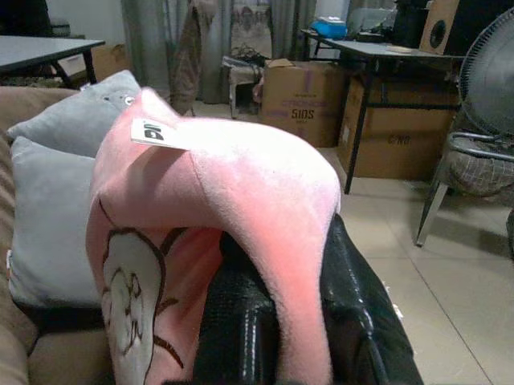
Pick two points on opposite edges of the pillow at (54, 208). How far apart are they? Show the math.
Physical size ≈ 24.2 cm
Edge pixels: (54, 150), (54, 306)
Size in the image = 306 − 150 = 156 px
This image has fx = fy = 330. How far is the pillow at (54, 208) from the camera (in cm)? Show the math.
Depth = focal length × physical size / size in the image = 330 × 24.2 / 156 = 51.2 cm
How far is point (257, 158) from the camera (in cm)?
7.5
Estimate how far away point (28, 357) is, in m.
0.518
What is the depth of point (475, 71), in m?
1.174
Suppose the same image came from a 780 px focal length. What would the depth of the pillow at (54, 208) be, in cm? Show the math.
Depth = focal length × physical size / size in the image = 780 × 24.2 / 156 = 121.0 cm
